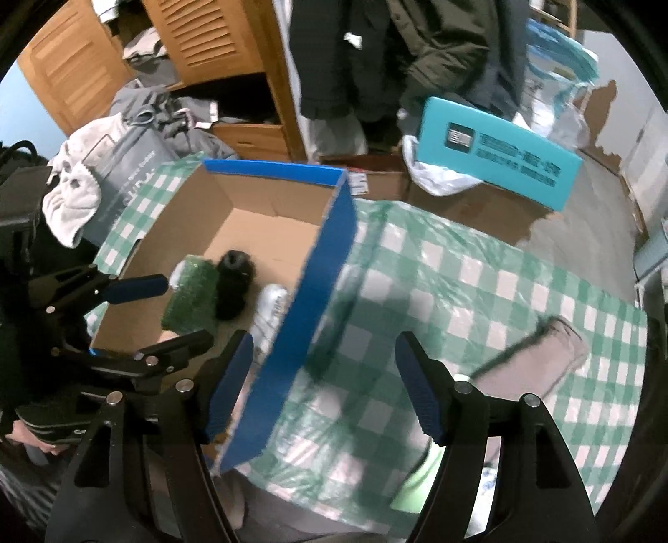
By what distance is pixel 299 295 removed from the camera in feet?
0.661

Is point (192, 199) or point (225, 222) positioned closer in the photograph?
point (192, 199)

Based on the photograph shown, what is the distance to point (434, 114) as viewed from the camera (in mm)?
368

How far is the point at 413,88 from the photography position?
0.355 meters

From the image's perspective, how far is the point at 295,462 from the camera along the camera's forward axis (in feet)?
0.725

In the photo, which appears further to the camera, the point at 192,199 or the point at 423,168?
the point at 423,168

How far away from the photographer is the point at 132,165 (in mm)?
474

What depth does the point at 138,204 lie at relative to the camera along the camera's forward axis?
47.0 cm

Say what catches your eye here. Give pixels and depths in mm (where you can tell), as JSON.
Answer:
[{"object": "checked cloth", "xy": [480, 283], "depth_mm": 285}, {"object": "grey sock", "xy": [543, 355]}]

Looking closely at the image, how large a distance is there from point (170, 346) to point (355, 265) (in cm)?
23.3

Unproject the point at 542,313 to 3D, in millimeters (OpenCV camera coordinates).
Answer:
(297, 59, 251)

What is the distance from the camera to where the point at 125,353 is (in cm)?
26.3

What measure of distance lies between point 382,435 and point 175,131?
1.072 metres

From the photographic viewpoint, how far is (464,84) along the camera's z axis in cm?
32.0

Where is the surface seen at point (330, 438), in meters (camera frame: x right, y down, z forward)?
(0.007, 0.180, 0.233)

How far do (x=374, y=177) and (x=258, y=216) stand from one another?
405mm

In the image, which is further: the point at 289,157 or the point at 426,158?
the point at 289,157

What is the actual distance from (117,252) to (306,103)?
0.532m
